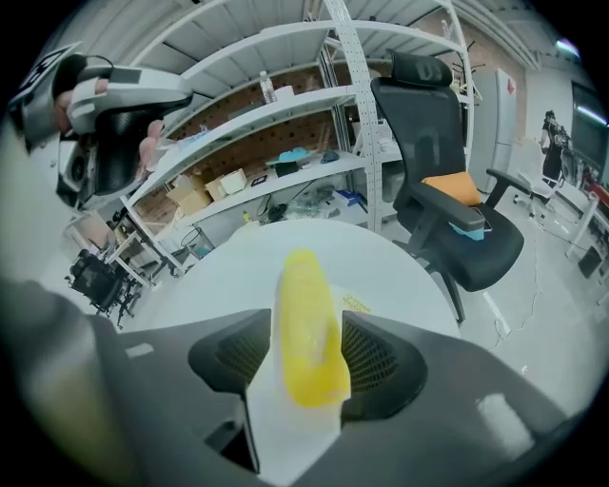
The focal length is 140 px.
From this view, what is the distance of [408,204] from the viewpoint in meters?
0.556

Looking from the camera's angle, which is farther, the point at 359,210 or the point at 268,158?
the point at 268,158

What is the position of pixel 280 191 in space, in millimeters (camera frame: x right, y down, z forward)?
(-253, -497, 1390)

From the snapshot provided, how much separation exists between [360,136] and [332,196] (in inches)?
23.92

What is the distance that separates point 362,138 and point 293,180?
19.62 inches

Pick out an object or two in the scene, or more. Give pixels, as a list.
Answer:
- black office chair [417, 122]
- plate [309, 347]

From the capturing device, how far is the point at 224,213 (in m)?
1.501

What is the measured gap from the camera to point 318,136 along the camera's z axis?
114.9 cm

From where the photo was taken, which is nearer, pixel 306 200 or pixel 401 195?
pixel 401 195

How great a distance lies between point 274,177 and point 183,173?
116.1 cm

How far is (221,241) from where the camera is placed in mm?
1339

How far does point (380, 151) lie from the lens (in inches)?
28.10

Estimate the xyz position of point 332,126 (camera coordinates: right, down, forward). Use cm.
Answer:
(24.9, -104.0, 109.2)

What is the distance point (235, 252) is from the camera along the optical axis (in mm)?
296

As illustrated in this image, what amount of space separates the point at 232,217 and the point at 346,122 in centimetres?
152.8

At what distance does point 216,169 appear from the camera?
1.237 meters

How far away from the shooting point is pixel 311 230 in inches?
11.17

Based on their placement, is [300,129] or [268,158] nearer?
[300,129]
